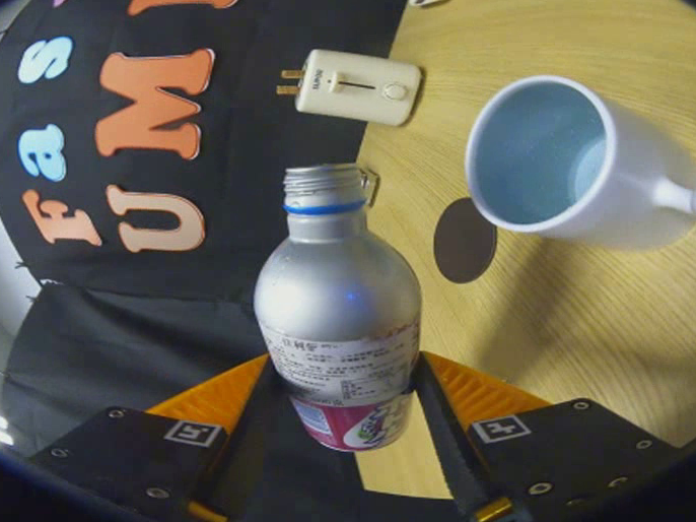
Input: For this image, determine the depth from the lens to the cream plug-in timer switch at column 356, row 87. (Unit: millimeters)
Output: 396
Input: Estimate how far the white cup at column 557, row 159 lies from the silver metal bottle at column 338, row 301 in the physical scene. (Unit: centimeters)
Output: 15.6
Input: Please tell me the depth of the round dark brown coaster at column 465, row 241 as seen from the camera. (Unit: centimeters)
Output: 30.7
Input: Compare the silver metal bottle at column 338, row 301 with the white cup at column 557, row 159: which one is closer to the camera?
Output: silver metal bottle
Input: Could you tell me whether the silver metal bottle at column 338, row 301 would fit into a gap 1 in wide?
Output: nope
